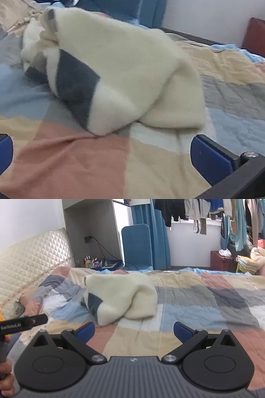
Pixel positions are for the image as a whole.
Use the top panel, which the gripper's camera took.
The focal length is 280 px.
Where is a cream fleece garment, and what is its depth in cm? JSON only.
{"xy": [121, 66], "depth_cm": 55.0}
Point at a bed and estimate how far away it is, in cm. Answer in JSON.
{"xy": [88, 173], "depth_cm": 40.1}
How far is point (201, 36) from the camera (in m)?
2.392
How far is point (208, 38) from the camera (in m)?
2.390
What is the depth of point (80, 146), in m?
0.447
